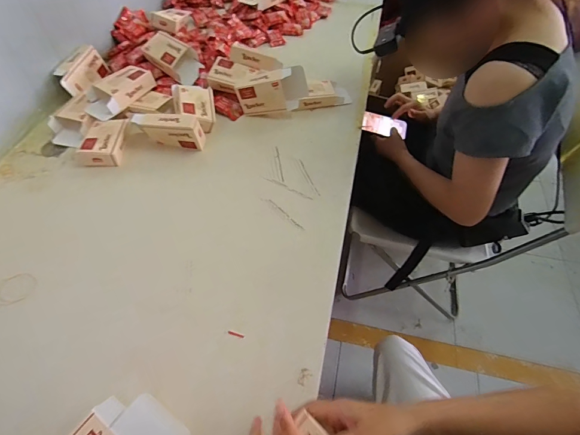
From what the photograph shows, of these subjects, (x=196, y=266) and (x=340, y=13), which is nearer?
(x=196, y=266)

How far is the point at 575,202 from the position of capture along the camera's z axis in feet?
2.30

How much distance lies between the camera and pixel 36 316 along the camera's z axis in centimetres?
48.6

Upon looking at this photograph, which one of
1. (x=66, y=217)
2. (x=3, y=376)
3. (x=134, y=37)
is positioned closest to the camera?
(x=3, y=376)

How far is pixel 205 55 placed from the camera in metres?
0.81

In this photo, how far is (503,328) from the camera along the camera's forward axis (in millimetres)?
1329

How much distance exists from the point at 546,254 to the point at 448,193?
3.019 ft

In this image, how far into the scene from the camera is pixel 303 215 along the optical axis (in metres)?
0.59

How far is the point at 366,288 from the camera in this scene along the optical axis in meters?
1.30

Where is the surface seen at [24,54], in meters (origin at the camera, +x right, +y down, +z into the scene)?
(-0.543, -0.333, 0.685)

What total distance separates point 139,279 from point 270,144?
361 millimetres

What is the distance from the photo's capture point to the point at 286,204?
602mm

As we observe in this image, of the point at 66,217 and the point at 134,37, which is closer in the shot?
the point at 66,217

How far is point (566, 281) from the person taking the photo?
128.8 centimetres

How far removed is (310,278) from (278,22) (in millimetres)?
813

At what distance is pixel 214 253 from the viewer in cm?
53.3

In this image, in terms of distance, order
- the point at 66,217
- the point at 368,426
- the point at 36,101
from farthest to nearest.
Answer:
the point at 36,101, the point at 66,217, the point at 368,426

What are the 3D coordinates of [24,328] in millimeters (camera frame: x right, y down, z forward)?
(-374, 157, 473)

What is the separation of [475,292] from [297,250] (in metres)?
1.15

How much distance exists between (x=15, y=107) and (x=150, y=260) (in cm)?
47.5

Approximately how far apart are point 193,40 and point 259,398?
35.08 inches

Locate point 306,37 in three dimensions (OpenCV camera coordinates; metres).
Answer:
(0.047, -0.513, 0.957)

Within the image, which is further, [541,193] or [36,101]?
[541,193]
